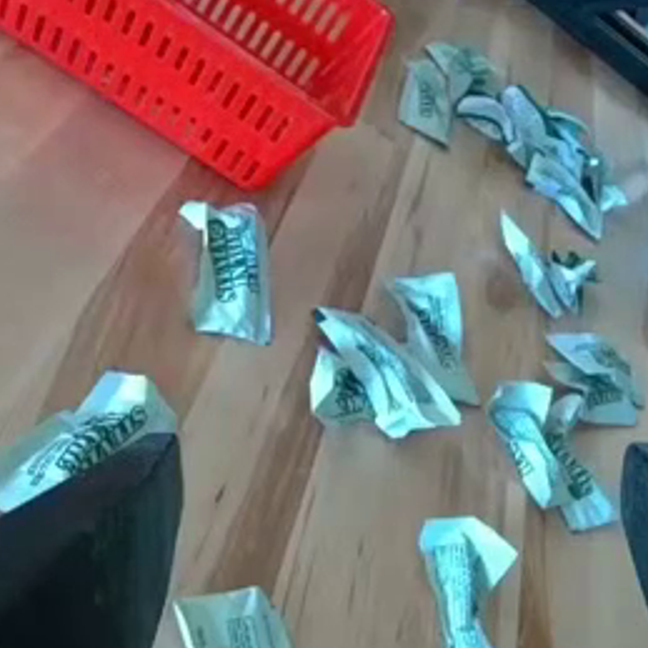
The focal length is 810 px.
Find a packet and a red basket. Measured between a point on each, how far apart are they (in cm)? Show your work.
Packet: pixel (231, 313), depth ≈ 28.3 cm
Red basket: pixel (153, 6), depth ≈ 27.4 cm
Difference in the image plane ≈ 10.7 cm
Depth difference = 28.3 - 27.4 = 0.9 cm
Distance = sqrt(difference in the image plane^2 + depth difference^2) = sqrt(10.7^2 + 0.9^2) = 10.7 cm
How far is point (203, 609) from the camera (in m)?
0.217
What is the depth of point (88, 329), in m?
0.251
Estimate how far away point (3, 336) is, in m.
0.232
